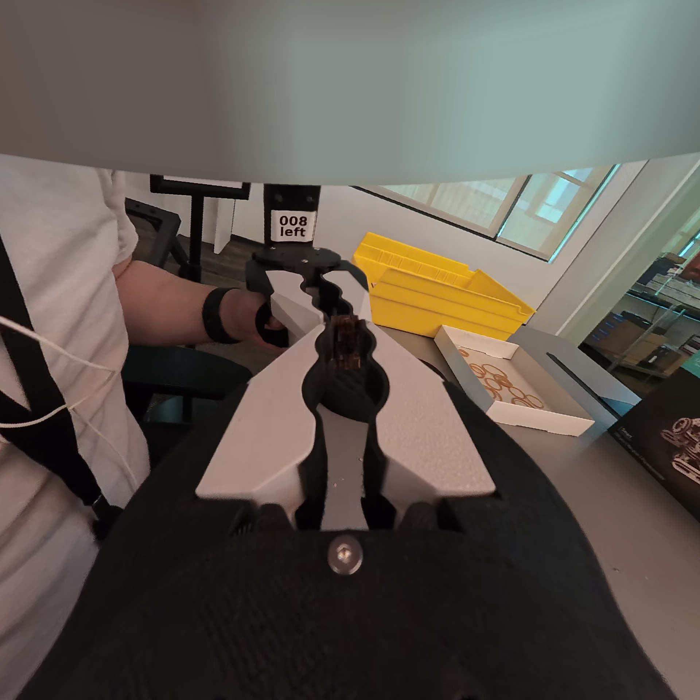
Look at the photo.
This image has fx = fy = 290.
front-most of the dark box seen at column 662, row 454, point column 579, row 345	dark box seen at column 662, row 454
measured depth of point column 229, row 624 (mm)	43
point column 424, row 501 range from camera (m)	0.061
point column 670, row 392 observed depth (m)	0.399
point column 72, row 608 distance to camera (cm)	17.0
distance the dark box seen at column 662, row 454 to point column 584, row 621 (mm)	529
